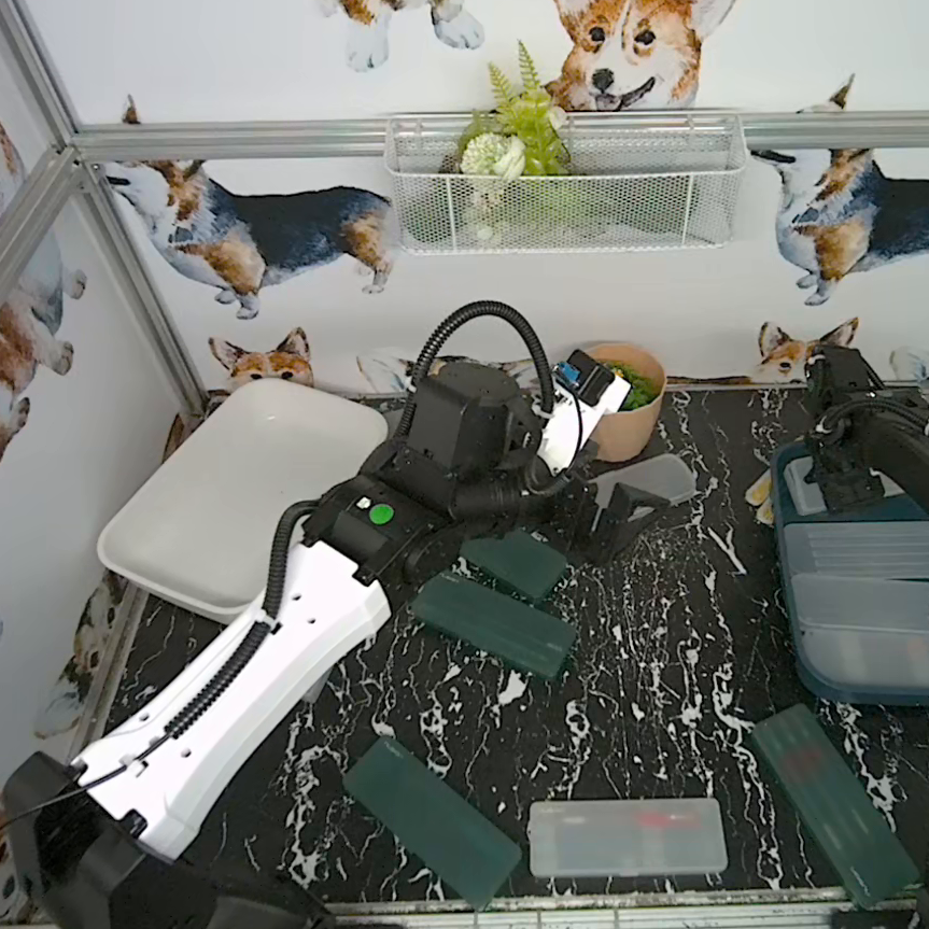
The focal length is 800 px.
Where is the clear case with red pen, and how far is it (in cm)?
(663, 836), 82.4 cm
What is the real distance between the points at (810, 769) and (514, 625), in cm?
36.6
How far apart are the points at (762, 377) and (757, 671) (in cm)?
51.2
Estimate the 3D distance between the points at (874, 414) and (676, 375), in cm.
54.0
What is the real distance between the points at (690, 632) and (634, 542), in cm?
38.6
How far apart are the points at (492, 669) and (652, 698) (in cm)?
19.1
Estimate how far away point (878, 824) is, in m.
0.83
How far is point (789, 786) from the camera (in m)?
0.85
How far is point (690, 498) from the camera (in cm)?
111.1
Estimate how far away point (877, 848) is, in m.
0.81
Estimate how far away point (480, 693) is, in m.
0.93
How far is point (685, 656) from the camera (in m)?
0.96
